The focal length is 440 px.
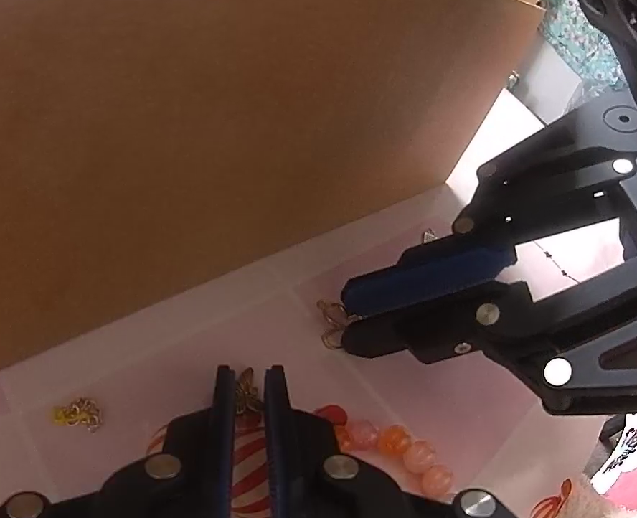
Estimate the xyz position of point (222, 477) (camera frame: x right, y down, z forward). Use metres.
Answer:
(-0.017, 0.041, 0.074)

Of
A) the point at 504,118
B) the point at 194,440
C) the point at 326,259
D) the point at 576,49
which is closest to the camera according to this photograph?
the point at 194,440

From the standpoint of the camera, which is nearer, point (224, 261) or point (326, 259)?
point (224, 261)

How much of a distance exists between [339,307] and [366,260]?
0.026m

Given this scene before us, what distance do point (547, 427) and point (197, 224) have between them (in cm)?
14.8

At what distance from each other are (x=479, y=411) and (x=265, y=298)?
8.7cm

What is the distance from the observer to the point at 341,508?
0.067 meters

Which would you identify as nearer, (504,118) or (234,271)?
(234,271)

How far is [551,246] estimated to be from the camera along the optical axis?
220mm

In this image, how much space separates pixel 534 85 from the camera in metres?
1.665

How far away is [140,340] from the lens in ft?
0.401

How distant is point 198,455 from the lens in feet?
0.261

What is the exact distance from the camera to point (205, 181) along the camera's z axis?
0.104 meters

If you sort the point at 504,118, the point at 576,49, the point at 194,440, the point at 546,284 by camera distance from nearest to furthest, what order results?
the point at 194,440 → the point at 546,284 → the point at 504,118 → the point at 576,49

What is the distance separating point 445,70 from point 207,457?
134mm

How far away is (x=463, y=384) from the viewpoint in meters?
0.149

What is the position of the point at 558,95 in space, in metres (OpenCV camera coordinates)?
(1.055, -0.691, 1.606)

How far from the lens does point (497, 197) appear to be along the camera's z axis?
120 mm

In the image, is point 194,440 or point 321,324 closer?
point 194,440

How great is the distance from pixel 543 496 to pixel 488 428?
3.6cm

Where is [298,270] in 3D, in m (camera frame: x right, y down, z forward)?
(-0.007, 0.004, 0.160)

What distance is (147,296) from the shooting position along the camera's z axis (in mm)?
126

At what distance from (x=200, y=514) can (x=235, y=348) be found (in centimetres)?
7.1
